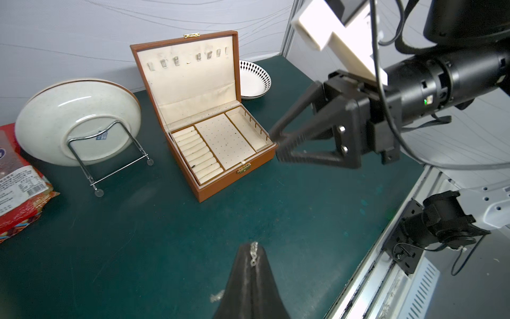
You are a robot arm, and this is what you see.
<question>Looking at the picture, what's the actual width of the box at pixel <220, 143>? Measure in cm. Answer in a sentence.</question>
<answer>The box at pixel <220, 143> has a width of 23.0 cm.</answer>
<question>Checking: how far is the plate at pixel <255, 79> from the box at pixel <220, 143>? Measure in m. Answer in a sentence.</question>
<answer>The distance of the plate at pixel <255, 79> from the box at pixel <220, 143> is about 0.369 m.</answer>
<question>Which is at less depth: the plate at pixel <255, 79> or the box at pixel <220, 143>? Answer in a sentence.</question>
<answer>Of the plate at pixel <255, 79> and the box at pixel <220, 143>, nearest the camera position is the box.</answer>
